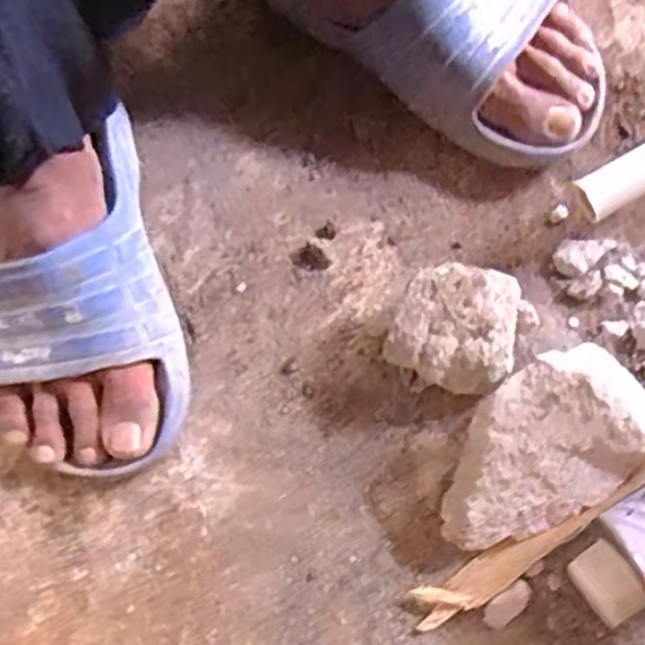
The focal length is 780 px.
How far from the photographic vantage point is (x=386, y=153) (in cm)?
53.5

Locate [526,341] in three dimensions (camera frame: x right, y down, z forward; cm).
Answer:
(12.6, 1.1, 47.1)

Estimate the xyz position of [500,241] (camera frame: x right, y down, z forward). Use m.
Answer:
(0.114, -0.051, 0.498)

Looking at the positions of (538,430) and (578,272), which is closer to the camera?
(538,430)

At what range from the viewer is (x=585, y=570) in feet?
1.248

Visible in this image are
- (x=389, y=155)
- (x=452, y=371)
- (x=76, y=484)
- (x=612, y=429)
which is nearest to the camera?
(x=612, y=429)

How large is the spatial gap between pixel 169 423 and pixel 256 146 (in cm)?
19.7

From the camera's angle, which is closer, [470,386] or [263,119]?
[470,386]

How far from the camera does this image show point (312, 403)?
0.481m

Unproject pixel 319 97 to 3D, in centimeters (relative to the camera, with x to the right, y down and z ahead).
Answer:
(0.2, -14.6, 55.8)

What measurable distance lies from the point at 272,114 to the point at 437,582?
1.073 ft

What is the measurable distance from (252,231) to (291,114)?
0.088 m

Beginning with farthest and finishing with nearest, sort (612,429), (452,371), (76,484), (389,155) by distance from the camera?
(389,155), (76,484), (452,371), (612,429)

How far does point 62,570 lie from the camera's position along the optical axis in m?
0.462

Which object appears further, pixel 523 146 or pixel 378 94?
pixel 378 94

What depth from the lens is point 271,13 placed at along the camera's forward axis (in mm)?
586

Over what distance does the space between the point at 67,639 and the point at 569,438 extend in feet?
0.999

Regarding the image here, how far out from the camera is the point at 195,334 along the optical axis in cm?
50.8

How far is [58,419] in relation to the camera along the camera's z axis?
1.551 feet

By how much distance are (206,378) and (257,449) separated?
0.183 feet

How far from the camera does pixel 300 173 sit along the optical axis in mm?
538

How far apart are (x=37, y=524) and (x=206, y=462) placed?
103 millimetres

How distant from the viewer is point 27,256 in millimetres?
462
